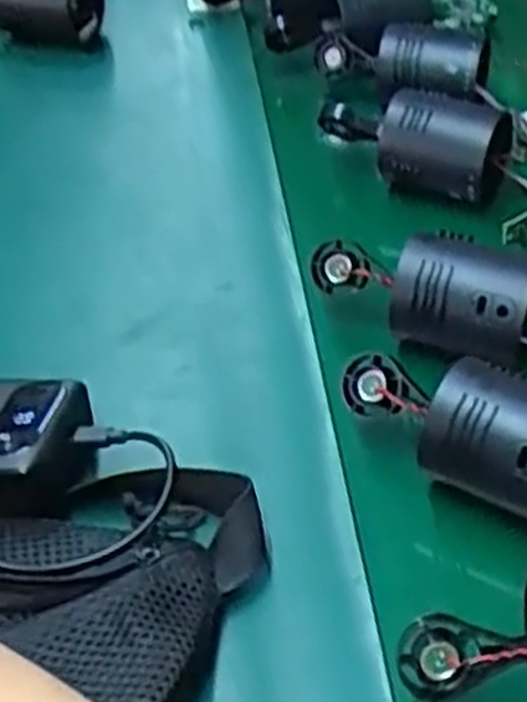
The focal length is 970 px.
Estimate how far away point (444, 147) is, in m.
0.546
